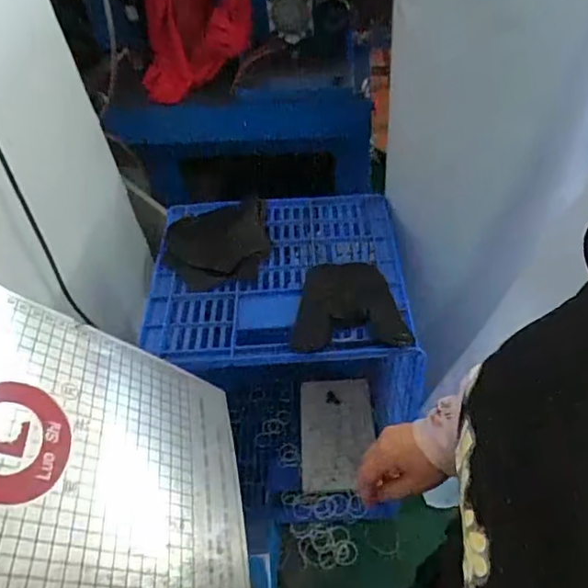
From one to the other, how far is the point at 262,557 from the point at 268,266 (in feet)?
1.78

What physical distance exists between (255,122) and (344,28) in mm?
302

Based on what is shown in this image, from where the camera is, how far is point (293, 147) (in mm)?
1452

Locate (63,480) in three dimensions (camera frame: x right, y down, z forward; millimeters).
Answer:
(-150, 121, 367)

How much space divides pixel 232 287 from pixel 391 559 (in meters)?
0.72

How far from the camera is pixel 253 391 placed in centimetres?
140.4

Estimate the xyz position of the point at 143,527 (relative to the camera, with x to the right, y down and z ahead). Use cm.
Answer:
(-10.3, 16.1, 38.6)

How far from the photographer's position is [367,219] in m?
1.00

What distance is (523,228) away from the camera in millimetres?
936

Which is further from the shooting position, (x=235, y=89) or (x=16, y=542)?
(x=235, y=89)

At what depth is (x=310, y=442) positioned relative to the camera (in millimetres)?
1366

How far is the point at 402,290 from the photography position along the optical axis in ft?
2.97

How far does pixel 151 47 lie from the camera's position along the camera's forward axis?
131.4 centimetres

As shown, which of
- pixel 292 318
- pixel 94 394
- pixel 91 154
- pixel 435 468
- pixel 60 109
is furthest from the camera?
pixel 91 154

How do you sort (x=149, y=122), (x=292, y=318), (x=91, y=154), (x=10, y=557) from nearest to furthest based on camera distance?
(x=10, y=557)
(x=292, y=318)
(x=91, y=154)
(x=149, y=122)

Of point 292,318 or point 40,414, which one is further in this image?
point 292,318

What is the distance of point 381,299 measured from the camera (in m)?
0.90

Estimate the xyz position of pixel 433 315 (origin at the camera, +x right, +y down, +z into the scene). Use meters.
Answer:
(0.273, 0.042, 1.056)

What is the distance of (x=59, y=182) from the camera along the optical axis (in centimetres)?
120.0

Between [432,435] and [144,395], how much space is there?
0.879ft

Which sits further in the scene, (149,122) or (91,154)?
(149,122)

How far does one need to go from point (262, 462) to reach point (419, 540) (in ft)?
1.31

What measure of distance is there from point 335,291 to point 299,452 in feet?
2.01
